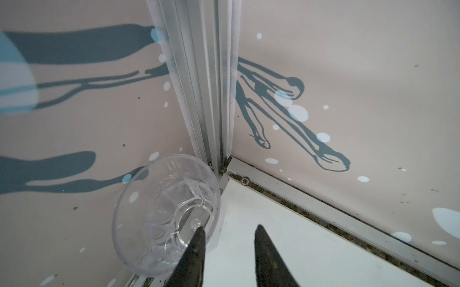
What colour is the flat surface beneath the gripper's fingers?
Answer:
The surface is white.
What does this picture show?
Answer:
A dark two-fingered gripper is above a white surface near a clear plastic container, in a corner between patterned walls and metal profiles.
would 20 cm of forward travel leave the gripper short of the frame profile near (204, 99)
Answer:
Nope.
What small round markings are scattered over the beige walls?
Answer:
Pale spots
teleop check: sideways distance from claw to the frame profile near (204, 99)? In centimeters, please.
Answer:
Left 2.1 cm.
